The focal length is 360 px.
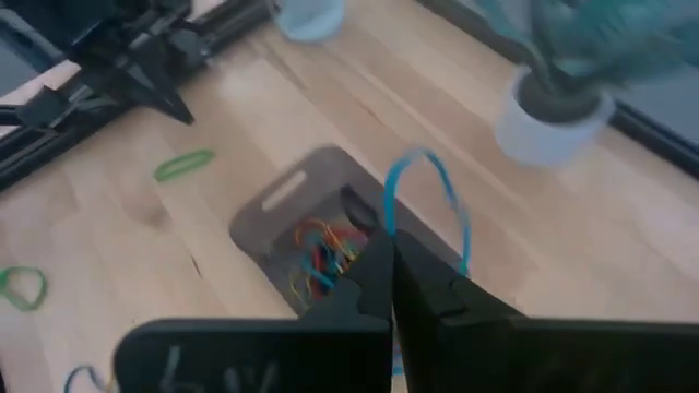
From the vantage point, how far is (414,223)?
0.398 metres

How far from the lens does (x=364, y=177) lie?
0.431 metres

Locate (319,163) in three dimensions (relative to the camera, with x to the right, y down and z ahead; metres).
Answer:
(-0.031, -0.034, 0.375)

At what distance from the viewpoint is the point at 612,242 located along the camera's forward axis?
0.363 metres

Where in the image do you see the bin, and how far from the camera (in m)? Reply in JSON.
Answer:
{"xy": [295, 218], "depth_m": 0.410}

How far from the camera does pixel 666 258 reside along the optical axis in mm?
350

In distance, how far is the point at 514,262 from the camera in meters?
0.367

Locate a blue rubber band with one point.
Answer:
(438, 174)

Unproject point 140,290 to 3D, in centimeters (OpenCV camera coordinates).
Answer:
(-23.8, 10.9, 40.3)

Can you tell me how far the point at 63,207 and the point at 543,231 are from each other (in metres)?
0.592

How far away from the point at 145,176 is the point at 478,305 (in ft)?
1.656

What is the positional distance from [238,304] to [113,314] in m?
0.147

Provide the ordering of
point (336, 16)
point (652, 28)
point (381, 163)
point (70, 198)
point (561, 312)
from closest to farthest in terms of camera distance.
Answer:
point (652, 28) → point (561, 312) → point (381, 163) → point (70, 198) → point (336, 16)

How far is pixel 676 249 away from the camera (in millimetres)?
353

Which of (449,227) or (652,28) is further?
(449,227)

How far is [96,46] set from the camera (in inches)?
12.06

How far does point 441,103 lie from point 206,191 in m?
0.324

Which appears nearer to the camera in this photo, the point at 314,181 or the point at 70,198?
the point at 314,181

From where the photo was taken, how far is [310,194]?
0.400 meters
